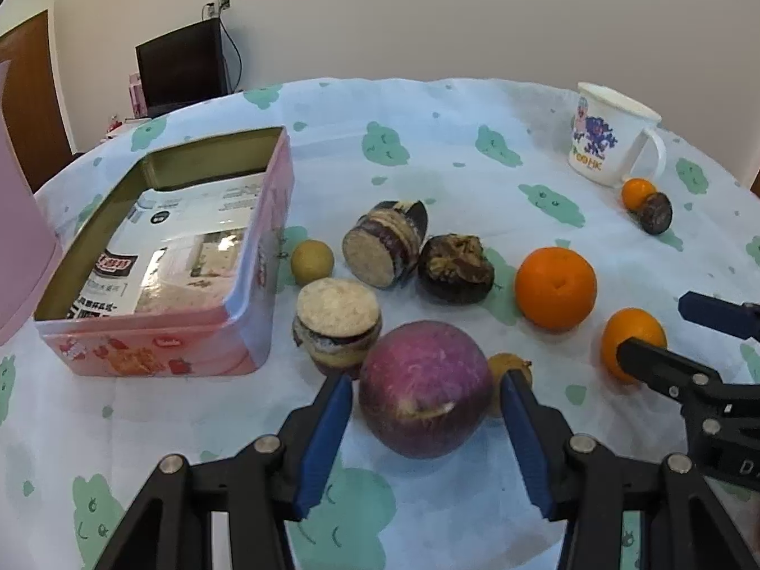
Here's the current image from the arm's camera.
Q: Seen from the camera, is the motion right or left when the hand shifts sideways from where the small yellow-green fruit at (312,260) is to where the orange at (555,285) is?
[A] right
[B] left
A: [A] right
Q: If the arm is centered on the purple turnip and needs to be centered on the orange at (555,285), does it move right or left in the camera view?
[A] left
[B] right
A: [B] right
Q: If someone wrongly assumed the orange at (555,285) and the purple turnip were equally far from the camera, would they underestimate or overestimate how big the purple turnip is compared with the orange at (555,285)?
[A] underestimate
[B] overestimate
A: [B] overestimate
